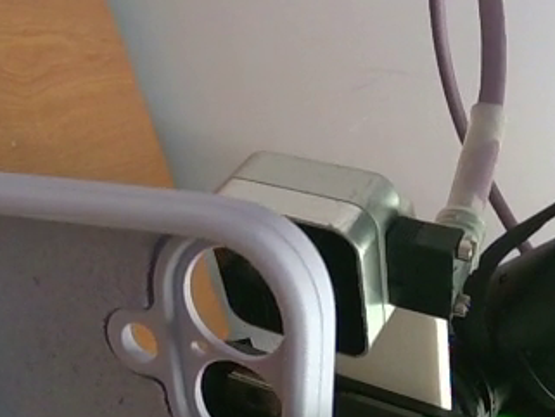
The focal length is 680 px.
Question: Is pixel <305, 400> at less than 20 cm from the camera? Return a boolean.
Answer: true

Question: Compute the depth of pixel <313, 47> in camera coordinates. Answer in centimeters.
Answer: 74.7

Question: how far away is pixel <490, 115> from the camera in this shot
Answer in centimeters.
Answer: 18.0

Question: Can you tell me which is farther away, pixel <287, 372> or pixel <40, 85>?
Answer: pixel <40, 85>

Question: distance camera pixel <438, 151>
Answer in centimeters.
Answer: 73.8

